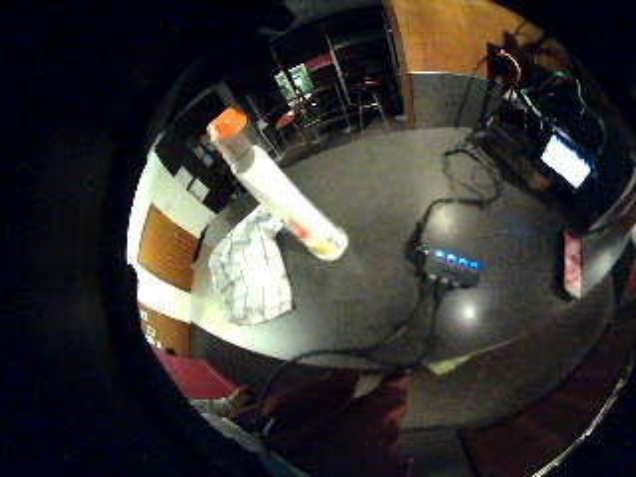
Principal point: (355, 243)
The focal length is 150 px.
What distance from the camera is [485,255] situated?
0.716ft

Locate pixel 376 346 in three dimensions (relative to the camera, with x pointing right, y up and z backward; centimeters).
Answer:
(3.5, -17.2, -21.8)

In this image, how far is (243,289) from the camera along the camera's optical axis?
341 mm

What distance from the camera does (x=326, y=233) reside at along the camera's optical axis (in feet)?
0.810

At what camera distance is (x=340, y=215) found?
35.8 centimetres

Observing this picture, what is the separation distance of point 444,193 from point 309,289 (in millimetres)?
361

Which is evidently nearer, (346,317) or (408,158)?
(346,317)

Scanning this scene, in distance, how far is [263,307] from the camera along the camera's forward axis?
0.313 meters

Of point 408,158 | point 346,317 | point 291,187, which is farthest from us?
point 408,158

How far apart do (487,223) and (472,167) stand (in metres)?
0.175

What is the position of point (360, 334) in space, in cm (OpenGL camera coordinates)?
(0.9, -15.8, -23.5)

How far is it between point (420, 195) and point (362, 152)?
267 mm

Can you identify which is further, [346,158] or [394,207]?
[346,158]

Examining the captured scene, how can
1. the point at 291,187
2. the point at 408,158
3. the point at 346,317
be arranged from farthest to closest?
the point at 408,158
the point at 346,317
the point at 291,187

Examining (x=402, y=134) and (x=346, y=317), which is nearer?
(x=346, y=317)

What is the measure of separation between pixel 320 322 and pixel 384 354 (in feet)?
0.429

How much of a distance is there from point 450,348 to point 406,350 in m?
0.072

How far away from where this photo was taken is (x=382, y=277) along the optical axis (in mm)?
267

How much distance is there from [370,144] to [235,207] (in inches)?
27.21

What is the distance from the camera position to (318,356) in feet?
0.774

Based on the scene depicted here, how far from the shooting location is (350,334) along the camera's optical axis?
0.785 feet

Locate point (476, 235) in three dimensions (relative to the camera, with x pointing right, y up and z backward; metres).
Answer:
(0.231, 0.016, -0.239)

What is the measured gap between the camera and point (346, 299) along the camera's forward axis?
0.270 meters
